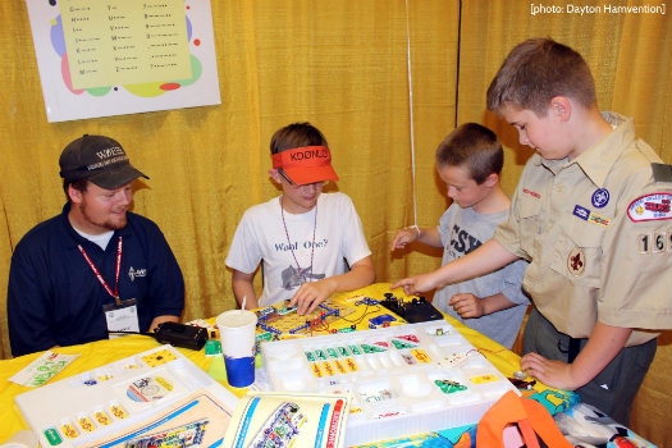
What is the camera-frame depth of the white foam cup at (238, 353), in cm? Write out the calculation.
Opposite edges: (236, 309), (236, 387)
Real size across the line of sight ≈ 20.7 cm
Size in pixels = 387 - 309 = 78 px
Focal length ≈ 520 px
Depth = focal length * real size / size in pixels = 520 * 20.7 / 78 = 138.0 cm
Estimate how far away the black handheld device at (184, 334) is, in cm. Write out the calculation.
Opposite edges: (154, 330), (208, 339)
Real size across the line of sight ≈ 17.2 cm
Size in pixels = sqrt((208 - 154)^2 + (339 - 330)^2) = 55 px
Depth = focal length * real size / size in pixels = 520 * 17.2 / 55 = 162.6 cm
